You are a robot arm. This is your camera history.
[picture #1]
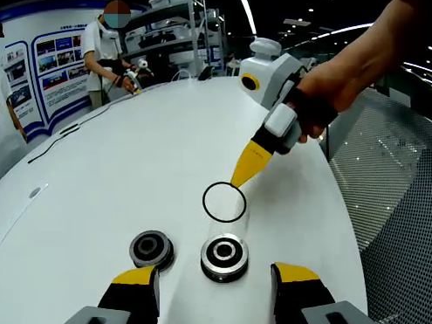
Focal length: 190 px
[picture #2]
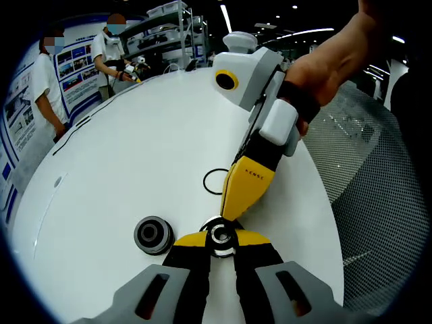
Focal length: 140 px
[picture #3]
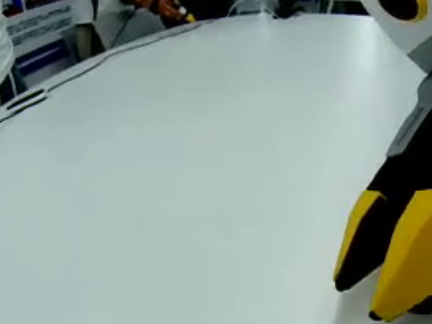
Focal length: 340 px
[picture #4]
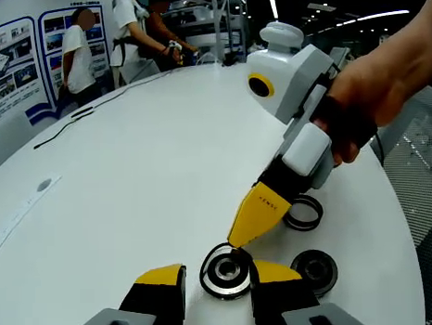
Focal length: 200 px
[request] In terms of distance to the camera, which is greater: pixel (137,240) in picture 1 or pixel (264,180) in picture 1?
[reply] pixel (264,180) in picture 1
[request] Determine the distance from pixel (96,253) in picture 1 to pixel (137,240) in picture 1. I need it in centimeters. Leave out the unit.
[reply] 6.7
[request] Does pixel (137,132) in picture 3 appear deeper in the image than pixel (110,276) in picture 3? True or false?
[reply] true
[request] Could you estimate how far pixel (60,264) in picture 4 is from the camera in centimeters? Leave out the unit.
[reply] 15.0
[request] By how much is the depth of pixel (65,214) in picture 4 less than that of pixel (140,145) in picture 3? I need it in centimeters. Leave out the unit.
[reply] 15.0
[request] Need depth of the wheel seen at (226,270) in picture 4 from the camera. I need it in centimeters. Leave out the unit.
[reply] 13.5
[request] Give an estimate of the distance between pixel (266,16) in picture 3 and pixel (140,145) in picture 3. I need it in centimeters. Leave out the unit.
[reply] 126.8
